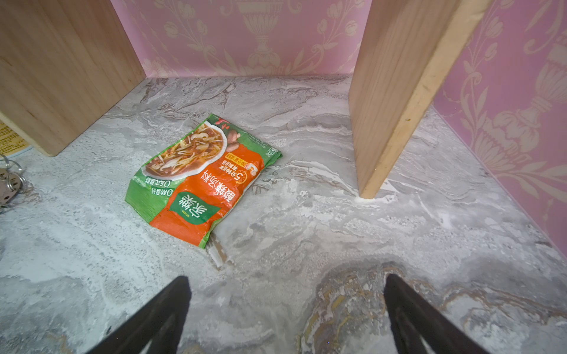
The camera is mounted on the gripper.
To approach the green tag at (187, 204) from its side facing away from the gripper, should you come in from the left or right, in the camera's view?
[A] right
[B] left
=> B
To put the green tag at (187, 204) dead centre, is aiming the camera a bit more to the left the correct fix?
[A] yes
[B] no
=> A
